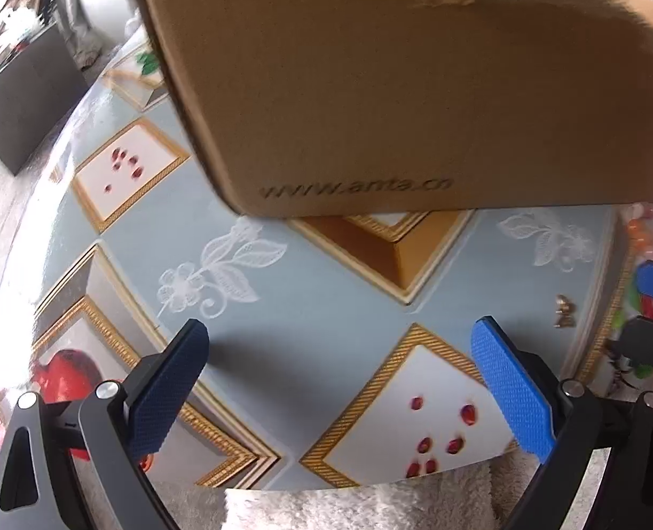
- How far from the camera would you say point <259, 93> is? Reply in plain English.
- From where the picture was taken, point <259, 93> is about 8.2 centimeters away.
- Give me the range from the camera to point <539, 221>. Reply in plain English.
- The camera is separated from point <539, 221> by 13.9 centimeters.
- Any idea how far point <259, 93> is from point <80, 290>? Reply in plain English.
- distance from point <259, 93> to point <80, 290> is roughly 13.2 centimeters
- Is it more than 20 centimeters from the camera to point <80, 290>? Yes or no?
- no
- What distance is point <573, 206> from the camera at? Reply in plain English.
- From where the picture was taken, point <573, 206> is about 14.2 centimeters away.
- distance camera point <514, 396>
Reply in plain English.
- The camera sees point <514, 396> at a depth of 7.8 centimeters.
